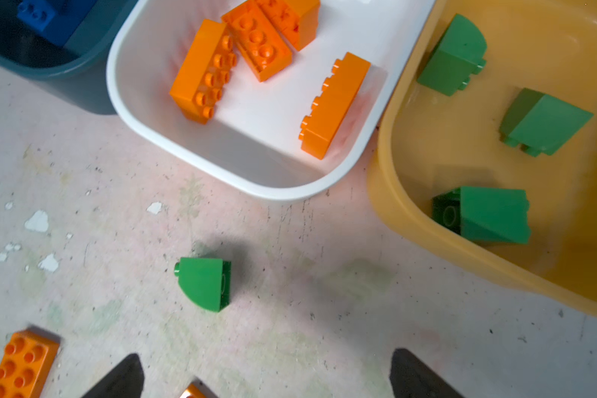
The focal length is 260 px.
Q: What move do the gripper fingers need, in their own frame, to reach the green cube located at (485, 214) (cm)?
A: 13.8 centimeters to the right, 1.9 centimeters up and 7.8 centimeters forward from the fingertips.
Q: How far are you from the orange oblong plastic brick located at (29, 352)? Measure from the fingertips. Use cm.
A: Something like 19.2 centimeters.
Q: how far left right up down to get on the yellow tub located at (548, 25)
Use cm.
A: Jog 23.4 centimeters to the right and 12.5 centimeters up.
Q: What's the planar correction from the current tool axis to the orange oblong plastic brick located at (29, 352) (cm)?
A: In the gripper frame, pointing the fingers straight at the orange oblong plastic brick located at (29, 352) calls for a shift of 16.6 centimeters to the left and 7.5 centimeters down.
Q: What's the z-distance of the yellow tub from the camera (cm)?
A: Its depth is about 20.7 centimeters.
